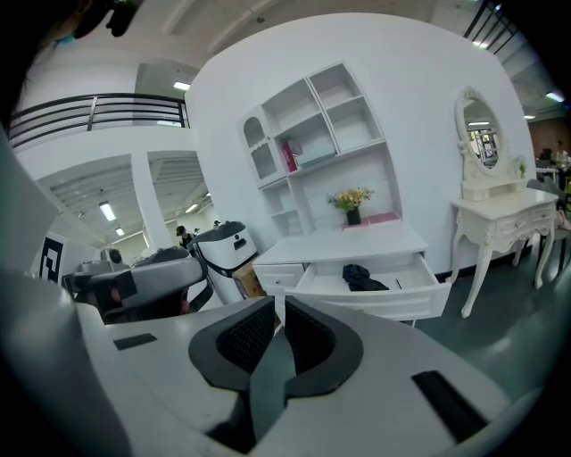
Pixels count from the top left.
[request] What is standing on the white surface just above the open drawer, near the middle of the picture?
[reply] It is a bunch of flowers in a dark vase.
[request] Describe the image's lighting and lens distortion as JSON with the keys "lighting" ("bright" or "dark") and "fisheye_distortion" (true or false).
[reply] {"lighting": "bright", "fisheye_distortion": true}
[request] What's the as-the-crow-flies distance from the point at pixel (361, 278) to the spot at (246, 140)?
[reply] 1254 mm
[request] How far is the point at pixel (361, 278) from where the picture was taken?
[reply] 510 mm
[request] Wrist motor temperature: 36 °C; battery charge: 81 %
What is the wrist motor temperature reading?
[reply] The wrist motor temperature is 36 °C.
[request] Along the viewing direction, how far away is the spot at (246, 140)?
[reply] 1005 mm
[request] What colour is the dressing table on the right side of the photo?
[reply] The dressing table is white.
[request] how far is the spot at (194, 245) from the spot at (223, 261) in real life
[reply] 347 mm
